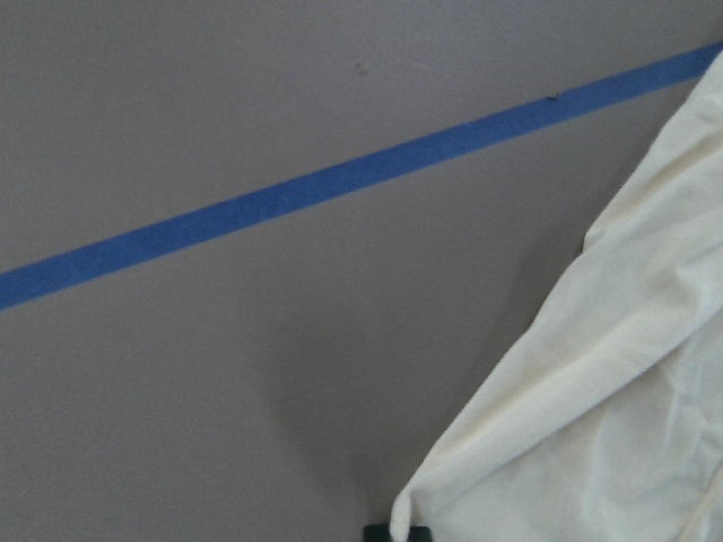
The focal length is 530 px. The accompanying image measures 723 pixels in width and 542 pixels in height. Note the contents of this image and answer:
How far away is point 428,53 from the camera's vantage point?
17.7 centimetres

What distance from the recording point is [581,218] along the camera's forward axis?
17.9cm

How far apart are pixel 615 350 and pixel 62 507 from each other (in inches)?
6.62

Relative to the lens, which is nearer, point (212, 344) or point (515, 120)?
point (212, 344)

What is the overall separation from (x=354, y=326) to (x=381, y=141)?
0.199ft

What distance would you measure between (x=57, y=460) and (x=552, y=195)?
17.3cm

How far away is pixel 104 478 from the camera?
148 mm

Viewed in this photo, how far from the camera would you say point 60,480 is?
147 millimetres

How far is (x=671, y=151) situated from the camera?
18.0cm

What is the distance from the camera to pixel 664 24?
19.2 cm

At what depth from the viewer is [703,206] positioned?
0.174 m

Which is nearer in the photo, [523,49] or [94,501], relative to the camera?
[94,501]

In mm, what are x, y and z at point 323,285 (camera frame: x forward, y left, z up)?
(163, 12, -3)

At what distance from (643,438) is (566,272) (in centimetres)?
5.8

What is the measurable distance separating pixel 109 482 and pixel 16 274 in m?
0.065

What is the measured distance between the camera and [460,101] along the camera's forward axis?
0.580ft

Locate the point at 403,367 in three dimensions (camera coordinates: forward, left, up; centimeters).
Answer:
(16.4, -1.3, -2.9)

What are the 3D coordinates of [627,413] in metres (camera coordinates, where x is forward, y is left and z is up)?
(0.165, -0.083, -0.044)

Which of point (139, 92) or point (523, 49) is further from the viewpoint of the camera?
point (523, 49)

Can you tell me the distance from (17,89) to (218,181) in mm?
65

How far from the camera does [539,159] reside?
0.586ft
